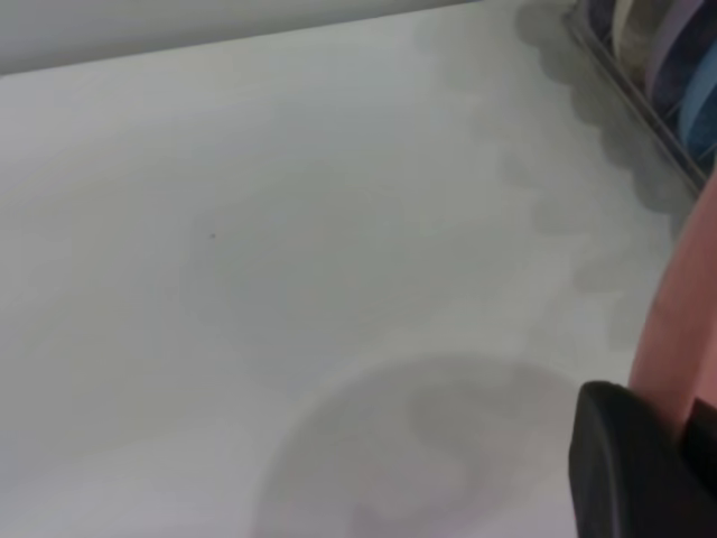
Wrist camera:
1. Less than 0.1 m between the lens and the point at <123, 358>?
no
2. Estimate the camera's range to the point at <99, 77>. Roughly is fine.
about 0.35 m
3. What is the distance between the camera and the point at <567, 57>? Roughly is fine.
about 0.49 m
